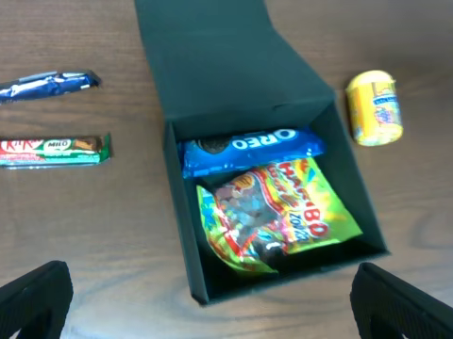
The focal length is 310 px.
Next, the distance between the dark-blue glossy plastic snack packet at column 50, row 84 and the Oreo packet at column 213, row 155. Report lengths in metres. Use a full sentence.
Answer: The Euclidean distance from the dark-blue glossy plastic snack packet at column 50, row 84 to the Oreo packet at column 213, row 155 measures 0.208 m.
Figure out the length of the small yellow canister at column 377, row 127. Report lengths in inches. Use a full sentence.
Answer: The estimate for the length of the small yellow canister at column 377, row 127 is 3.9 in.
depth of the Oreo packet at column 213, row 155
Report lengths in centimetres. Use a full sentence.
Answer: The range from the camera to the Oreo packet at column 213, row 155 is 34.2 cm.
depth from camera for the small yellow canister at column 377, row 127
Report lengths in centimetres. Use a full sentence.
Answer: The camera sees the small yellow canister at column 377, row 127 at a depth of 38.5 cm.
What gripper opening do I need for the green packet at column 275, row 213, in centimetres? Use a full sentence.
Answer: Measured across, the green packet at column 275, row 213 comes to 10.5 cm.
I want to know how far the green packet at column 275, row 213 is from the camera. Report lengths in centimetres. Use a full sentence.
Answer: Looking through the camera, the green packet at column 275, row 213 is about 34.7 cm away.
